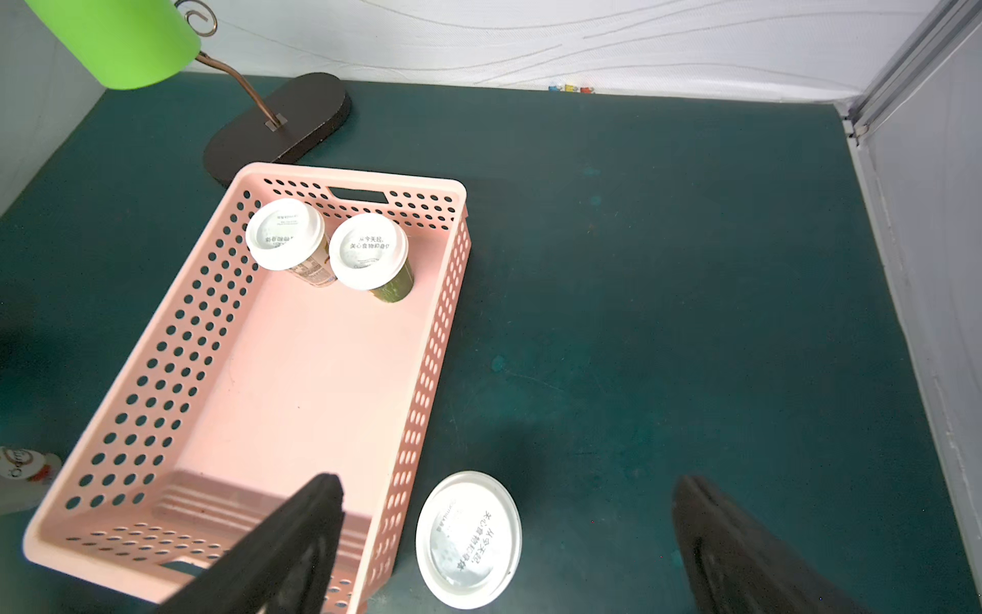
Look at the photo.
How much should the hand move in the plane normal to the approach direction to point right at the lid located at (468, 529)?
Left by 0.9 inches, down by 5.7 inches.

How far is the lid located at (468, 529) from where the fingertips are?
6.6 inches.

